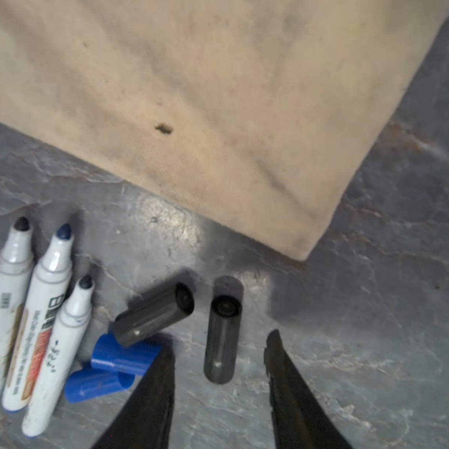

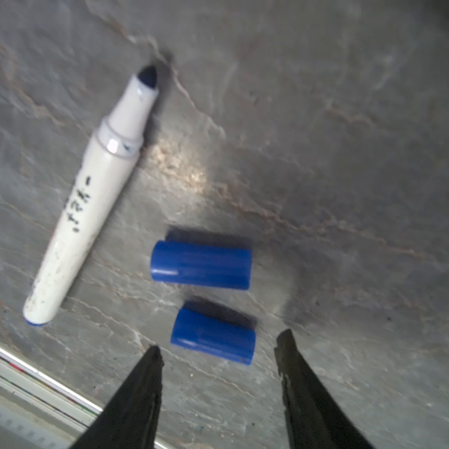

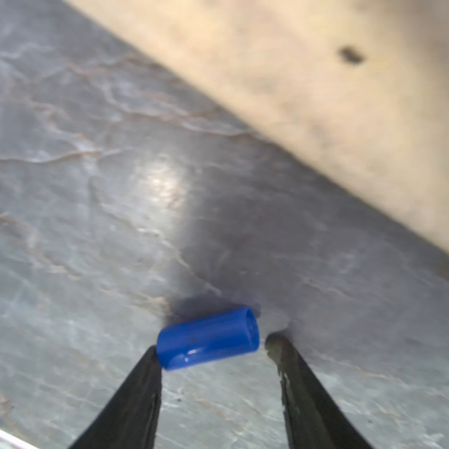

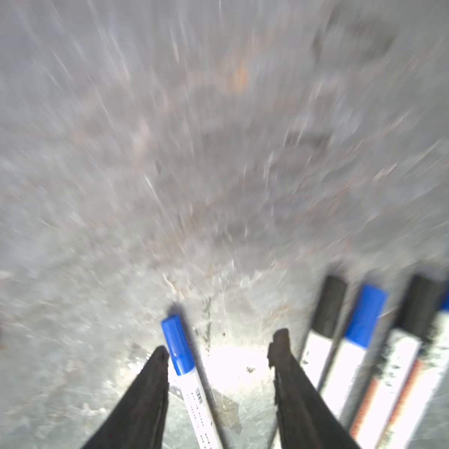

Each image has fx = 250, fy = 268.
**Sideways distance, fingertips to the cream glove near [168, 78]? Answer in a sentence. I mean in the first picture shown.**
The left-right offset of the cream glove near [168, 78] with respect to the end effector is 14 mm left.

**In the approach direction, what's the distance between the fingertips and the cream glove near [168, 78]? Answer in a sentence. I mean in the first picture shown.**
The gripper's remaining advance to be level with the cream glove near [168, 78] is 20 mm.

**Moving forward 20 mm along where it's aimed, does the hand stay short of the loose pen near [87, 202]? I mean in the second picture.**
No.

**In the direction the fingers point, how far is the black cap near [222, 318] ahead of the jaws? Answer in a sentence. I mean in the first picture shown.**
The axial distance from the jaws to the black cap near [222, 318] is 8 mm.

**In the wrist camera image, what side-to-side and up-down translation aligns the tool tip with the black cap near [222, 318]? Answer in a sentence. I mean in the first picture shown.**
The gripper is lined up with the black cap near [222, 318] once it moves 2 mm right and 11 mm up.

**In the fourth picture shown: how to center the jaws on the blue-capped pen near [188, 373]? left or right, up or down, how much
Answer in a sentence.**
The planar move that aligns the end effector with the blue-capped pen near [188, 373] is 21 mm left and 78 mm down.

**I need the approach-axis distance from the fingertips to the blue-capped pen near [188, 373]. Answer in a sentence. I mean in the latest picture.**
Depth-wise, along the approach, the blue-capped pen near [188, 373] lies in front of the fingers by 45 mm.

